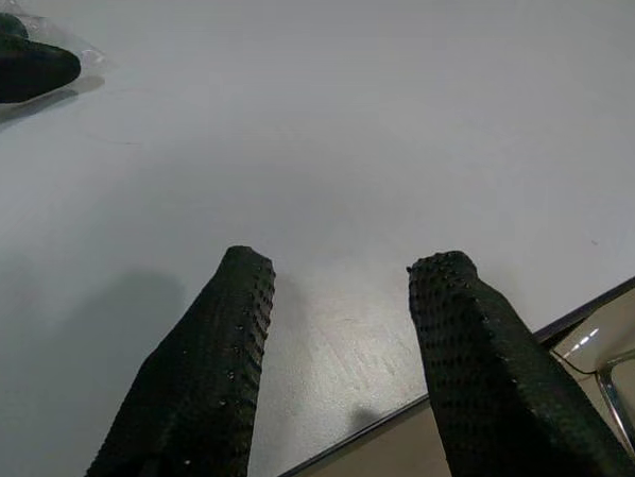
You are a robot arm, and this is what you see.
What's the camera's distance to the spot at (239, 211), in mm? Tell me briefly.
The spot at (239, 211) appears at a camera distance of 158 millimeters.
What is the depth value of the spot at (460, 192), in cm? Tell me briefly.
The estimated depth of the spot at (460, 192) from the camera is 17.6 centimeters.
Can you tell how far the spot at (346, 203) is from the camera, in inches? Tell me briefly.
The distance between the lens and the spot at (346, 203) is 6.5 inches.
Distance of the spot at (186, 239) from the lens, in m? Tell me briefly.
The distance between the lens and the spot at (186, 239) is 0.146 meters.
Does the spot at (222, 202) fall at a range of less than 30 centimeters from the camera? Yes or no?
yes
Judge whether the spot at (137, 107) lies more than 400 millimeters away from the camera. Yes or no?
no
